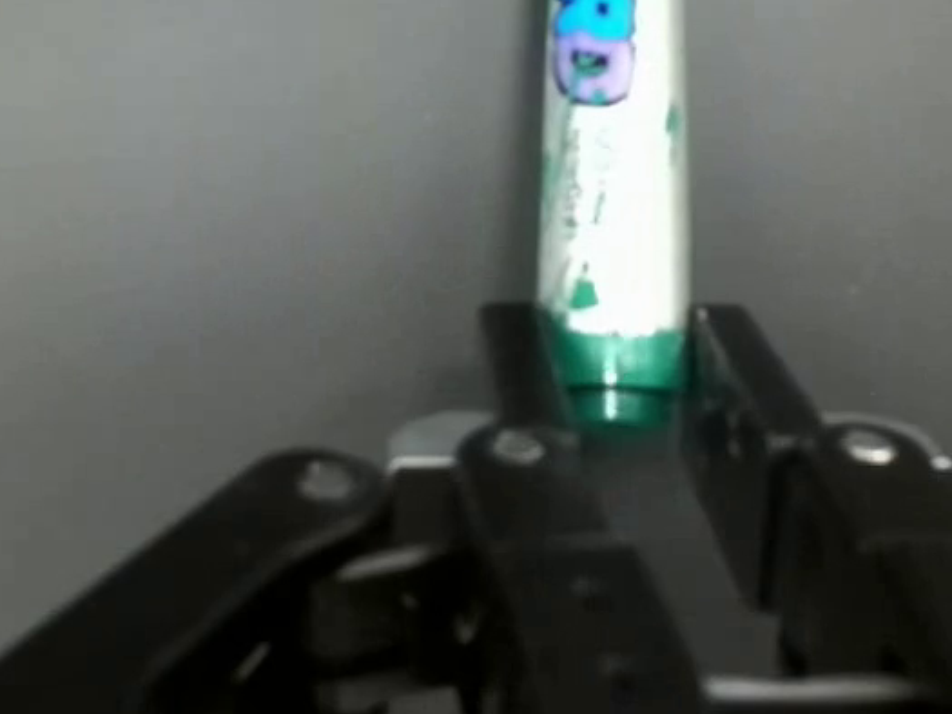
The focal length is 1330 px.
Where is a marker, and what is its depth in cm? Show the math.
Position in the image: (615, 205)
Edges: (550, 1), (680, 1)
Apparent size = 680 − 550 = 130 px
True size ≈ 1.7 cm
Depth = focal length × true size ÷ apparent size = 1330 × 1.7 ÷ 130 = 17.4 cm
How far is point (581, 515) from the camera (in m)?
0.116
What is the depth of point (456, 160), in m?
0.192
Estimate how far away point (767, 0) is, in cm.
19.3
